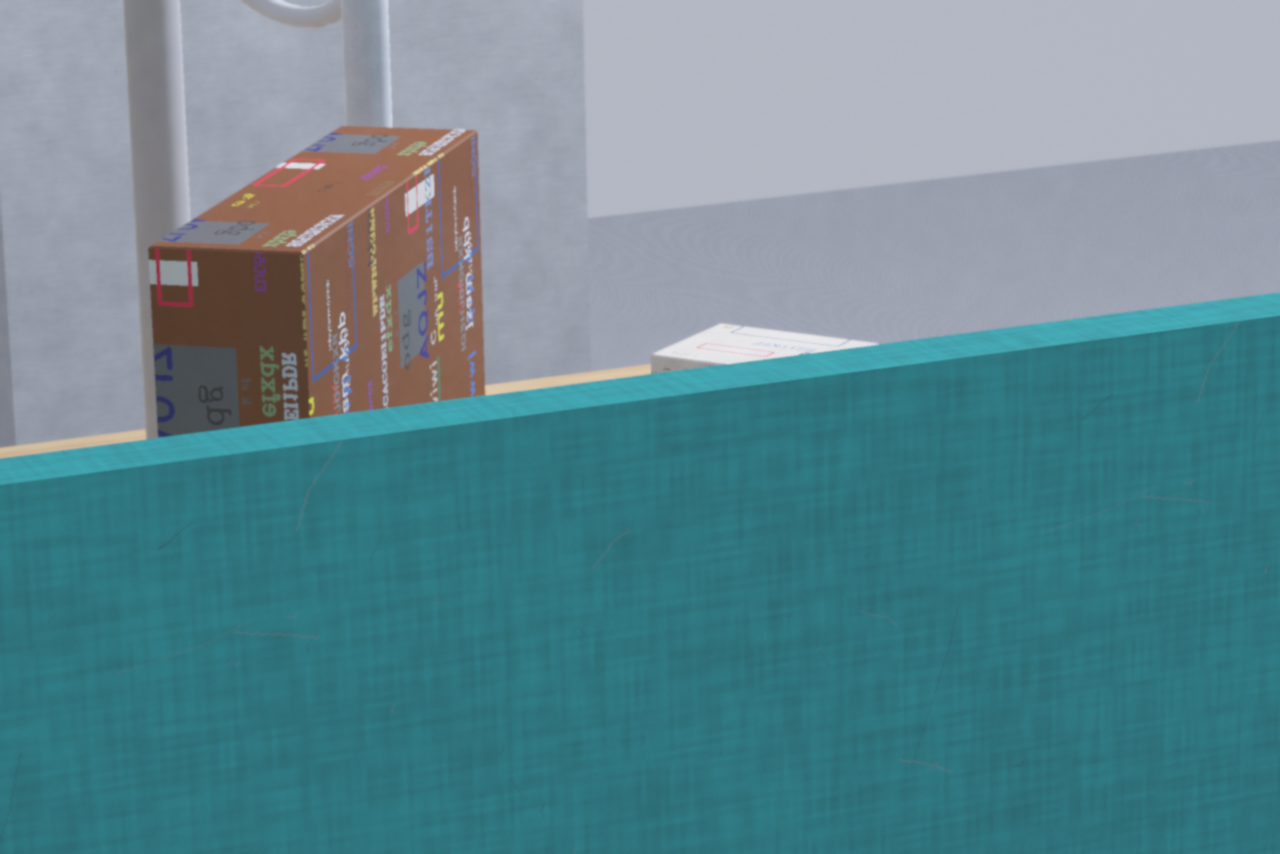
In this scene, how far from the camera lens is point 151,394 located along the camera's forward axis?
2025 mm

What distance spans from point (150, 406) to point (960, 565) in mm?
1127

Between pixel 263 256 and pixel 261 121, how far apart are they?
2528 millimetres

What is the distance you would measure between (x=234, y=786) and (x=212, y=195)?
10.073ft

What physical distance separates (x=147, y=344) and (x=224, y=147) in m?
1.919

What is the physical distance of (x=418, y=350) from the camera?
5.107 ft

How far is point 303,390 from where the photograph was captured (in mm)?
1431

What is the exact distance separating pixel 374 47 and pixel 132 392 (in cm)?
224.1

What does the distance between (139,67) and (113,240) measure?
1.934 meters

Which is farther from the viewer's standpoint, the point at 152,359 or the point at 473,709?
the point at 152,359

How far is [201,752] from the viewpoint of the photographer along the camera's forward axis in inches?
34.71

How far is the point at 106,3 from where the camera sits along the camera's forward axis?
3.835m

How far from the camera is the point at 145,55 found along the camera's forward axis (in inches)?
77.80

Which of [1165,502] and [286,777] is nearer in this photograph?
[286,777]

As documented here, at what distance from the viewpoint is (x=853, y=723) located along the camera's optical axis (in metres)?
0.947

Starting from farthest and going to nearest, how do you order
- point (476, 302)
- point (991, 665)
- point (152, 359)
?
point (152, 359)
point (476, 302)
point (991, 665)

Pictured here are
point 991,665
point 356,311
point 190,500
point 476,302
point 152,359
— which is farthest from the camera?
point 152,359

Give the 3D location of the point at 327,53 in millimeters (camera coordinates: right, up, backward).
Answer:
(-305, 364, -3937)

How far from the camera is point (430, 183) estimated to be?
61.47 inches

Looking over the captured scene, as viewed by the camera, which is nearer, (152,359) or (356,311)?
(356,311)

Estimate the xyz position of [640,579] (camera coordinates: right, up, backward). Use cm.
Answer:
(0.0, -3.5, -91.5)

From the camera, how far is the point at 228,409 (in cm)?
144.0

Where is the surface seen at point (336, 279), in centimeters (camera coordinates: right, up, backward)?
(-10.9, 5.3, -145.4)
